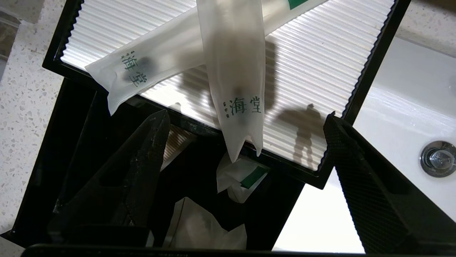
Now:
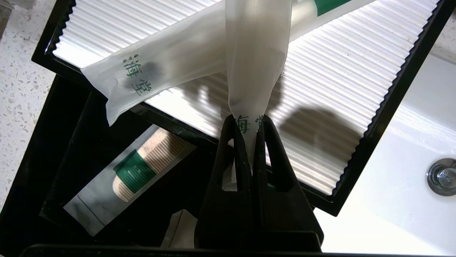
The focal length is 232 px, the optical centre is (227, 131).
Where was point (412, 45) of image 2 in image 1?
[379, 31]
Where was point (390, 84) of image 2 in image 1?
[362, 67]
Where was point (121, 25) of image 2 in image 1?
[119, 30]
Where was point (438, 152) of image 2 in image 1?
[429, 136]
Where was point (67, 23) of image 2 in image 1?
[71, 31]
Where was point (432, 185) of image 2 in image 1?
[426, 168]
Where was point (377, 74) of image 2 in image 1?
[350, 58]
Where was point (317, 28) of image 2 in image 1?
[291, 21]
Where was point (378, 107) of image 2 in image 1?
[353, 88]
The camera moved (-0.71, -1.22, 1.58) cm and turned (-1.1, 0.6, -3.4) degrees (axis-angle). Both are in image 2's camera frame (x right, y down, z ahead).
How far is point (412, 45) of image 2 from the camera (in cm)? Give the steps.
Match in image 1: (379, 31)
Lens distortion: small
With the camera's turn undone = (379, 31) rotated by (1.1, -0.6, 3.4) degrees = (383, 36)
Shift in x = 383 − 412 = -29 px
Pixels from centre = 383 − 227 = 156 px
Depth = (focal length × move right − pixels from centre × move ahead) / shift = (232 × (-0.71) − 156 × 1.58) / (-29) = (-164.72 − 246.48) / (-29) = -411.2 / (-29) = 14.2 cm
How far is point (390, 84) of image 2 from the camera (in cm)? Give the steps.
Match in image 1: (362, 67)
Lens distortion: small
With the camera's turn undone = (362, 67) rotated by (1.1, -0.6, 3.4) degrees = (363, 71)
Shift in x = 363 − 390 = -27 px
Pixels from centre = 363 − 227 = 136 px
Depth = (focal length × move right − pixels from centre × move ahead) / shift = (232 × (-0.71) − 136 × 1.58) / (-27) = (-164.72 − 214.88) / (-27) = -379.6 / (-27) = 14.1 cm
